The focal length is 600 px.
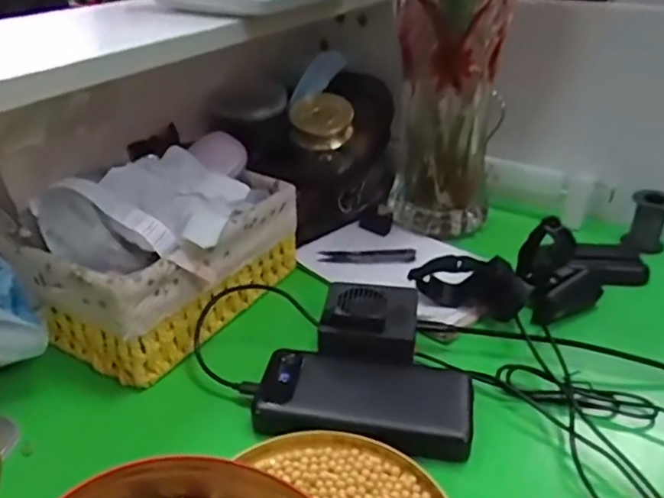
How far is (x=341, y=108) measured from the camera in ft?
2.222

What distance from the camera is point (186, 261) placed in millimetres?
461

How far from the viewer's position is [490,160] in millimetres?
718

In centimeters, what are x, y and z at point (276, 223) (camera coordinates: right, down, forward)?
(-5.2, -2.4, 57.0)

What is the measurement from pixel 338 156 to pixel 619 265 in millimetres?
315

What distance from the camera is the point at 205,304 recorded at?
0.511m

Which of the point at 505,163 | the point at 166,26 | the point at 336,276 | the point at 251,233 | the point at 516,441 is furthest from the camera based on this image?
the point at 505,163

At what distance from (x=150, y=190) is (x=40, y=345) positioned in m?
0.151

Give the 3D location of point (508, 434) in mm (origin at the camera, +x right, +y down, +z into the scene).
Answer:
(131, 138, 447)

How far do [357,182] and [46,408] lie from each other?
1.322 ft

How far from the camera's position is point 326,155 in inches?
26.66

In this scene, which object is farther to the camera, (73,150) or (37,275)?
(73,150)

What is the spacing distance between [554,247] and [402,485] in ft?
0.974

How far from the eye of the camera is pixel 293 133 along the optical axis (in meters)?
0.669

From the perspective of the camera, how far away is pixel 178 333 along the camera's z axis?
19.28 inches

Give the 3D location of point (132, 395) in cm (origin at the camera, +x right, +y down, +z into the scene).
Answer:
(-15.7, 11.5, 47.3)

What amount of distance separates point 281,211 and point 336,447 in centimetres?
23.2

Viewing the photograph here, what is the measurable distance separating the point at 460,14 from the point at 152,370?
0.438m

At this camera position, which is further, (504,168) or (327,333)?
(504,168)

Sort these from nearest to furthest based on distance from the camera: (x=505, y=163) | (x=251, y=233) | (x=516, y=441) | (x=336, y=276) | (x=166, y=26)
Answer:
(x=516, y=441), (x=166, y=26), (x=251, y=233), (x=336, y=276), (x=505, y=163)

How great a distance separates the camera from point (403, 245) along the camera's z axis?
644mm

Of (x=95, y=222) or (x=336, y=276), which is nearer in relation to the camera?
(x=95, y=222)

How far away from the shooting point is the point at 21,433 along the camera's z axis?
0.443 meters
